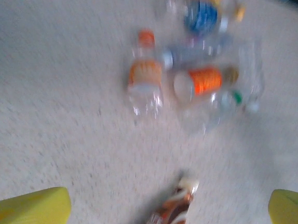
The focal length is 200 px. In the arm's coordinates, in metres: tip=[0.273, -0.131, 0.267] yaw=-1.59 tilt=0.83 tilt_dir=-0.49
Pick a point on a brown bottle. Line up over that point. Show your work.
Brown bottle: at (167, 223)
Going straight down, the gripper lands at: (96, 180)
Error right in the picture ≈ 0.098 m
Error up in the picture ≈ -0.060 m
Picture right, in the arm's axes = (cos(yaw), sin(yaw)) = (cos(-1.59), sin(-1.59)) = (-0.019, -1.000)
Picture up, in the arm's axes = (-sin(yaw), cos(yaw)) = (1.000, -0.019)
Move = error right × picture right + error up × picture up = 0.098 × (-0.019, -1.000) + (-0.060) × (1.000, -0.019) = (-0.062, -0.097) m
Goal = tip + move = (0.273, -0.131) + (-0.062, -0.097) = (0.211, -0.228) m
Length of the move = √((-0.062)² + (-0.097)²) = 0.115 m
Lined up to begin with (within 0.02 m)? 0.115 ≥ 0.02, so no
